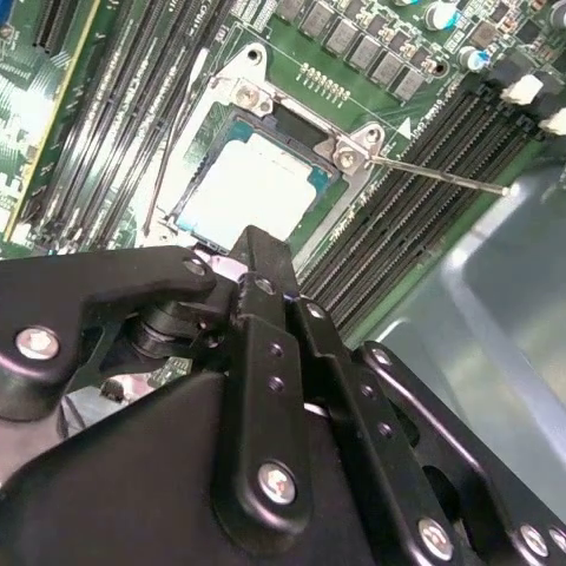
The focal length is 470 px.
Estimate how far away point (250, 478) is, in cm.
6.2
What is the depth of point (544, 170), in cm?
18.7
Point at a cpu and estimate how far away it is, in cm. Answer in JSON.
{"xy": [251, 182], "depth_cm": 19.0}
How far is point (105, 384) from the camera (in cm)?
26.1
